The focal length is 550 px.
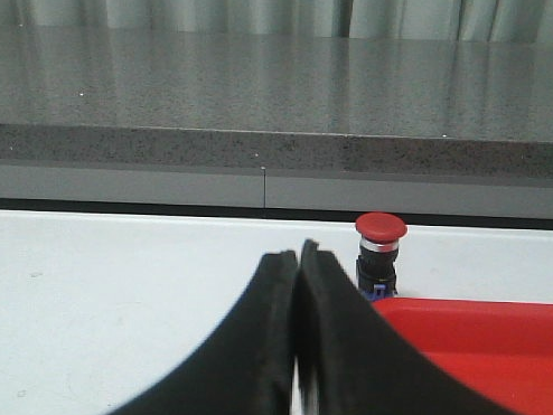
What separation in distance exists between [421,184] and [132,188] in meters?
0.303

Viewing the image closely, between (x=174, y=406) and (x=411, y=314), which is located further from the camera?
(x=411, y=314)

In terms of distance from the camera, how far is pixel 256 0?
1067mm

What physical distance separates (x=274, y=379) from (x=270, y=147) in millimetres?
477

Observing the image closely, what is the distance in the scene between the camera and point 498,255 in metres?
0.521

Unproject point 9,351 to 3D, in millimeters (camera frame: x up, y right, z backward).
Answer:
(-100, -186, -405)

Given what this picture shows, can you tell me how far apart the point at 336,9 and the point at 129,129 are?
656 millimetres

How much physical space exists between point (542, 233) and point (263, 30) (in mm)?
721

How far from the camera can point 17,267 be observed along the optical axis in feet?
1.643

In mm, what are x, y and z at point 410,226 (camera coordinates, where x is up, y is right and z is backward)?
(-20, 140, -572)

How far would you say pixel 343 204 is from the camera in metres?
0.582

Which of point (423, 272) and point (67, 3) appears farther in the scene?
point (67, 3)

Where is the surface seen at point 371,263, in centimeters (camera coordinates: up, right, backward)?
(-4.2, 7.2, -42.0)

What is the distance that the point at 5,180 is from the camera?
59.4cm

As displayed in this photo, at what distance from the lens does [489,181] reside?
0.551 m

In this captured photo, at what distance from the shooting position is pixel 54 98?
2.100ft

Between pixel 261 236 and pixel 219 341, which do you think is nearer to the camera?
pixel 219 341

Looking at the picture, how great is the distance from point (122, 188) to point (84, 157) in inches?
1.98

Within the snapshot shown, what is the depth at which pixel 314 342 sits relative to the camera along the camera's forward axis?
0.093m

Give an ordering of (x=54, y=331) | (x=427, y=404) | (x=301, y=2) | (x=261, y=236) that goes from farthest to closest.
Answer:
1. (x=301, y=2)
2. (x=261, y=236)
3. (x=54, y=331)
4. (x=427, y=404)

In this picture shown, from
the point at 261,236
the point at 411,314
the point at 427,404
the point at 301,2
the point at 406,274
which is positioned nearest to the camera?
the point at 427,404

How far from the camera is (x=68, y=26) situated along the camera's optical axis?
1150mm

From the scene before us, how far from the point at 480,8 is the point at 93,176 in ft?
2.705
